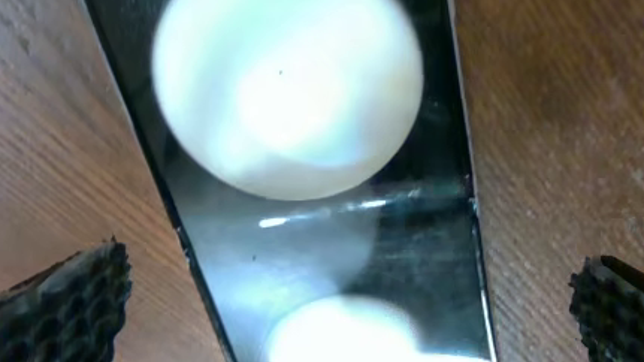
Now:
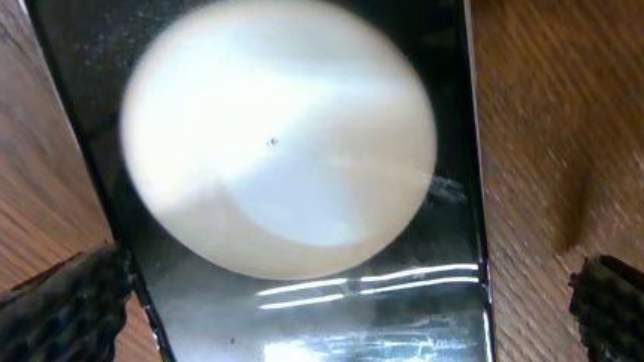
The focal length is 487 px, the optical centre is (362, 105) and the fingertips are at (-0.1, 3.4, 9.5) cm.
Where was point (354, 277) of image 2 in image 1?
[358, 195]
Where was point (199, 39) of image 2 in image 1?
out of view
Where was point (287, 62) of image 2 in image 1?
[293, 2]
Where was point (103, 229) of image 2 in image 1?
[138, 153]
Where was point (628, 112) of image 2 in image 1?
[599, 40]
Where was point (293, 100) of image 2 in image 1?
[297, 34]
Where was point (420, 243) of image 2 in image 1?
[414, 161]
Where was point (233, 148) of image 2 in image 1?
[247, 77]
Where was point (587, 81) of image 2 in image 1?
[564, 12]
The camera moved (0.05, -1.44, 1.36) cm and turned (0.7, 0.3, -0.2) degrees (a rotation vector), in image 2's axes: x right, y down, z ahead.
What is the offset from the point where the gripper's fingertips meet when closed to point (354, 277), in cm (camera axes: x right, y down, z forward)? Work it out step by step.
Same point in image 1: (358, 195)
Lens distortion: small
Without the rotation = (358, 195) rotated by (-0.7, -0.3, 0.2) degrees = (355, 201)
Shift in y = 201 - 277 = -76 px
Pixels from centre = 201 - 105 = 96 px
Depth = (focal length * move down - pixels from centre * move ahead) / shift = (487 * (-1.44) - 96 * 1.36) / (-76) = (-701.28 - 130.56) / (-76) = -831.84 / (-76) = 10.9 cm
Right of the camera = (x - centre x) * depth / focal length = (354 - 362) * 10.9 / 487 = -0.2 cm
Down from the camera = (y - centre y) * depth / focal length = (277 - 105) * 10.9 / 487 = 3.8 cm
From the fingertips = (right, down, depth) - fingertips = (-0.2, 3.8, 10.9) - (-0.1, 3.4, 9.5) = (-0.1, 0.4, 1.4) cm
Would closing now pinch that exact spot? maybe
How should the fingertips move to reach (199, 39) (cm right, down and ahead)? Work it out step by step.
Same point in image 1: out of view, so can't triangulate
Depth ≈ 8.4 cm
Right of the camera = (x - centre x) * depth / focal length = (199 - 362) * 8.4 / 487 = -2.8 cm
Down from the camera = (y - centre y) * depth / focal length = (39 - 105) * 8.4 / 487 = -1.1 cm
From the fingertips = (right, down, depth) - fingertips = (-2.8, -1.1, 8.4) - (-0.1, 3.4, 9.5) = (-2.7, -4.5, -1.1) cm
Would closing now pinch that exact spot? no
